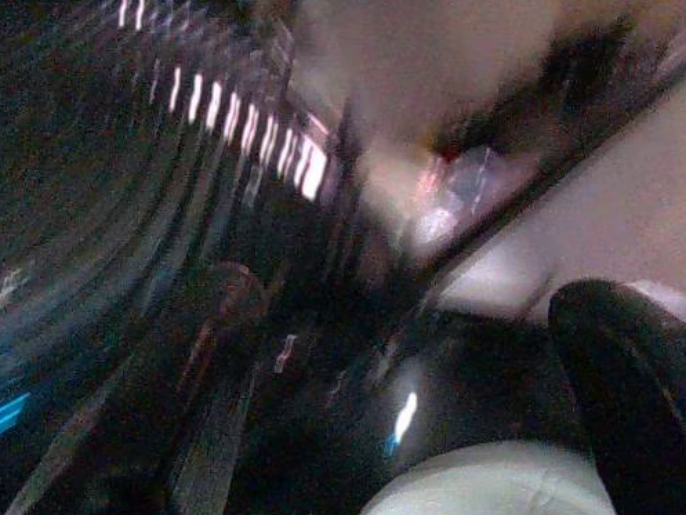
Query: Where along the depth axis is the spot at (221, 8), counting from the camera in centimetres?
Result: About 49.1 centimetres
Query: Of the spot at (210, 380) and the spot at (71, 305), is the latter farther from the camera?
Result: Yes
Query: Which has the lower depth value, the spot at (184, 140) or the spot at (72, 457)?
Result: The spot at (72, 457)
Query: what is distance of the spot at (169, 370) to the camera
(Unit: centimetres)
Result: About 7.1 centimetres
Query: How far does the camera sit from the spot at (57, 314) in centimetres?
Result: About 42.4 centimetres
